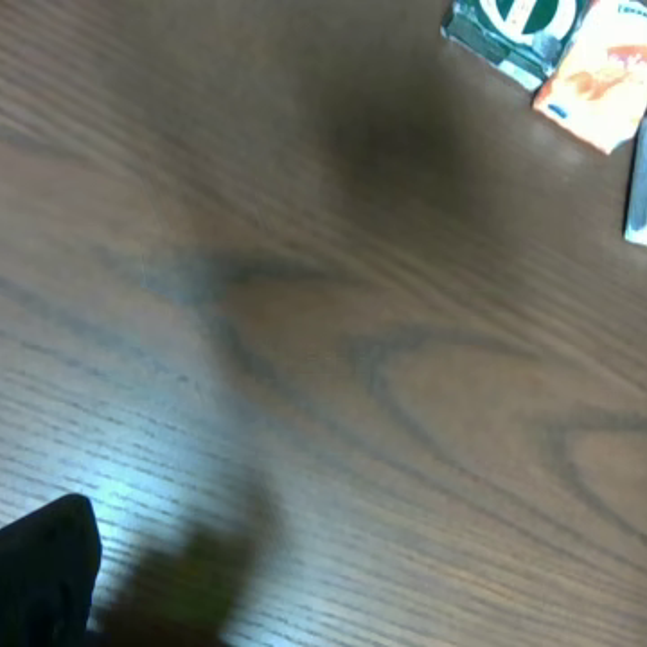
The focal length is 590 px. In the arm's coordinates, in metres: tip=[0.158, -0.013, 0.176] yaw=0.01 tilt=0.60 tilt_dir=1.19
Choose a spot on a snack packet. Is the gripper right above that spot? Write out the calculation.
Snack packet: at (595, 92)
Spot straight below the gripper: (273, 431)
Gap right in the picture ≈ 0.158 m
Gap up in the picture ≈ 0.173 m
Picture right, in the arm's axes = (cos(yaw), sin(yaw)) = (cos(0.01), sin(0.01)) = (1.000, 0.010)
Picture up, in the arm's axes = (-sin(yaw), cos(yaw)) = (-0.010, 1.000)
Move = gap right × picture right + gap up × picture up = 0.158 × (1.000, 0.010) + 0.173 × (-0.010, 1.000) = (0.156, 0.175) m
New position = tip + move = (0.158, -0.013) + (0.156, 0.175) = (0.314, 0.162) m
Length of the move = √(0.156² + 0.175²) = 0.234 m
Lined up (within 0.02 m)? 0.234 ≥ 0.02, so no
